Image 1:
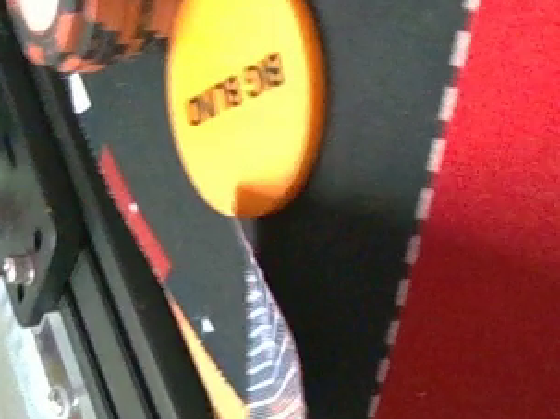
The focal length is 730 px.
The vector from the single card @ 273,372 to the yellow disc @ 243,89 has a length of five centimetres.
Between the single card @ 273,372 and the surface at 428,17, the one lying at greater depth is the single card @ 273,372.
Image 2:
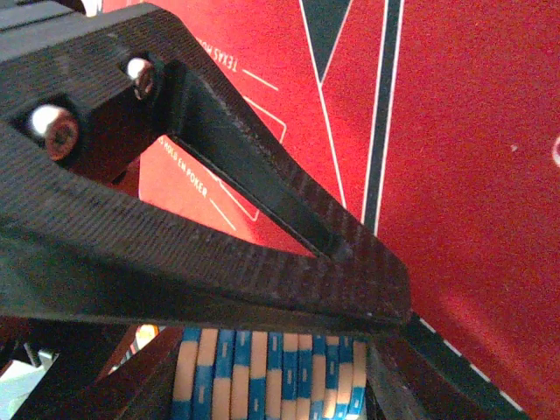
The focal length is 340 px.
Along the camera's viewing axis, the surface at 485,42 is eight centimetres out.
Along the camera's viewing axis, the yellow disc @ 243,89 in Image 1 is fourteen centimetres out.
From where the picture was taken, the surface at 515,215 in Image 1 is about nine centimetres away.
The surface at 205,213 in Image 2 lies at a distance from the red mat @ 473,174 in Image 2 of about fourteen centimetres.
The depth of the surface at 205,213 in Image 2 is nineteen centimetres.
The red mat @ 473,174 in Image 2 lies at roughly eight centimetres from the camera.
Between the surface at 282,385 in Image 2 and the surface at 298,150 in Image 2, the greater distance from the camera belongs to the surface at 298,150 in Image 2.
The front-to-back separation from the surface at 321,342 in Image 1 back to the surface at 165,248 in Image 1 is five centimetres.
